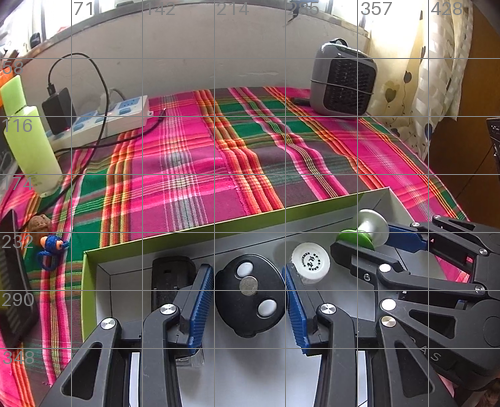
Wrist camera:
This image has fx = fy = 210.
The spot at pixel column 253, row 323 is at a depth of 0.09 m.
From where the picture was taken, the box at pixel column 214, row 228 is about 0.12 m away.
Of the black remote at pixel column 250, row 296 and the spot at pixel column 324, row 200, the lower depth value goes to the black remote at pixel column 250, row 296.
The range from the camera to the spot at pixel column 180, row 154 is 0.21 m.
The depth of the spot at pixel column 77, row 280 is 0.11 m.
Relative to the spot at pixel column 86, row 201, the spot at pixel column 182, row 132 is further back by 0.09 m.
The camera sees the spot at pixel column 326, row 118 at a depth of 0.31 m.
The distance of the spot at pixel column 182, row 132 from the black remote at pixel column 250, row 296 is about 0.22 m.
